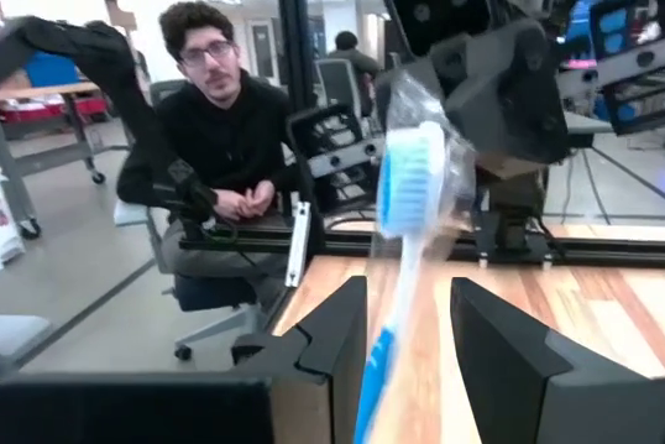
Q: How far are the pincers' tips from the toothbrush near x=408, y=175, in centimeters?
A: ~3 cm
